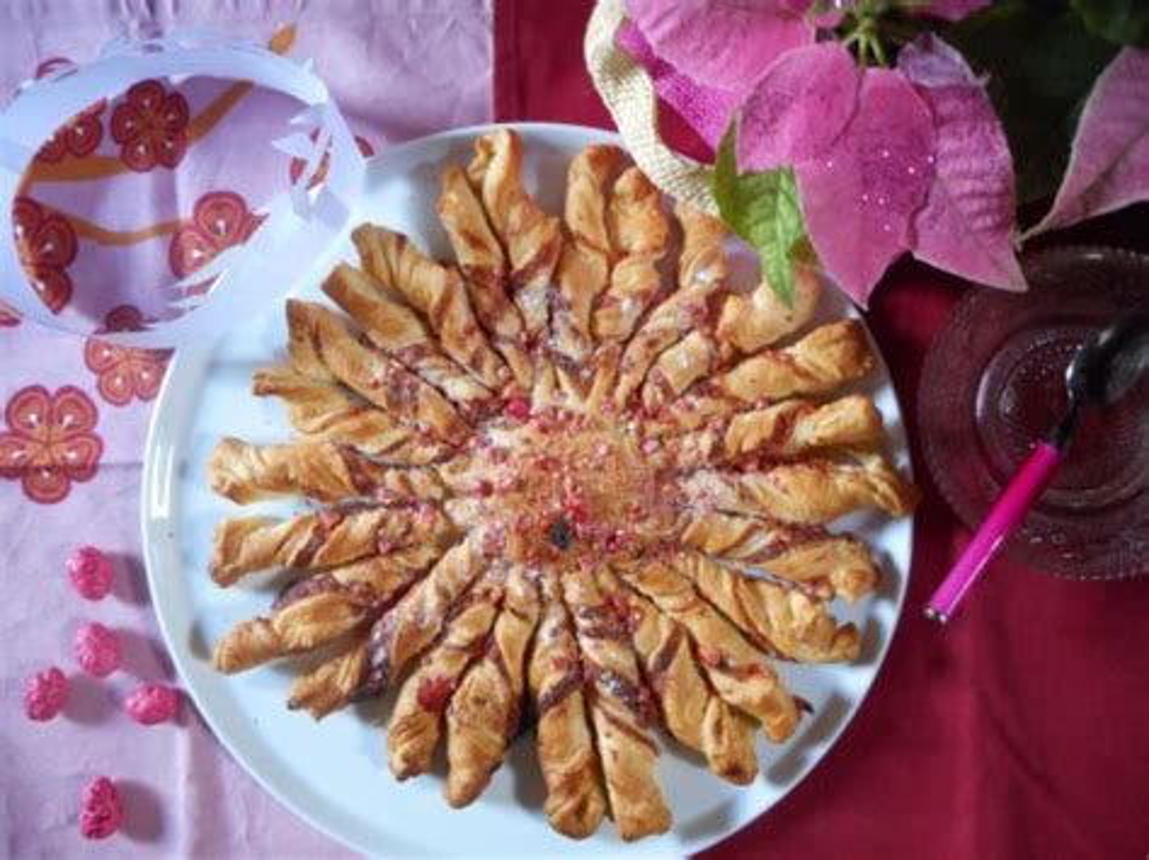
The distance separating the pink utensil handle at [995, 529] and the sun-shaped pastry tart at [558, 490] is roughly 17.9 cm.
Taking its longest dimension, the pink utensil handle at [995, 529] measures about 8.4 cm.
The longest visible dimension of the pink flower petal at [963, 173] is 8.2 cm.
For the sun-shaped pastry tart at [558, 490], the width is 28.2 cm.
The real-world length of the green leaf at [762, 214] comes to approximately 6.2 cm.
From the image, the width of the pink utensil handle at [995, 529] is estimated at 1.0 cm.
In terms of distance to the camera, between the green leaf at [762, 214] and the sun-shaped pastry tart at [558, 490] the larger belongs to the sun-shaped pastry tart.
